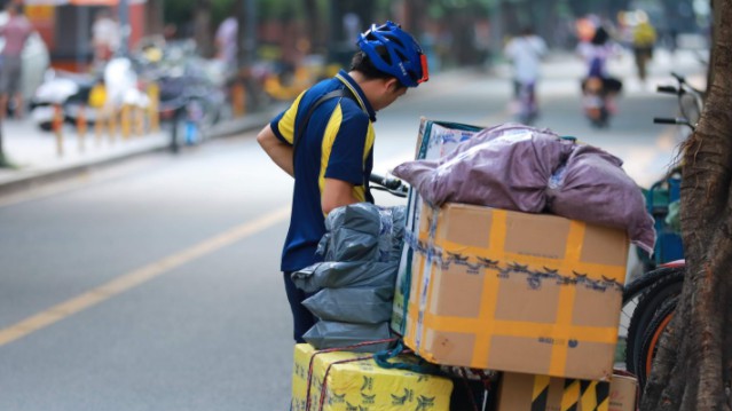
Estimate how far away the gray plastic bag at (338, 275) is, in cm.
1100.8
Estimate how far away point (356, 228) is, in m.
10.97
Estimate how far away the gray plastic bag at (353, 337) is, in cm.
1093.0
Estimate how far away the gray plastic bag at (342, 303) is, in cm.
1096.1
